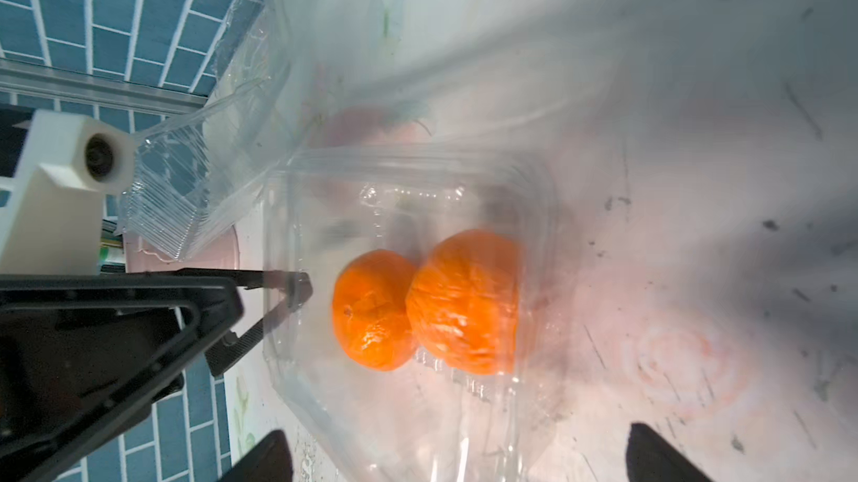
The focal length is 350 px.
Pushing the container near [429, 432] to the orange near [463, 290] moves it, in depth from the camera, closer
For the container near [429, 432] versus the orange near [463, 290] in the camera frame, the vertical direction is down.
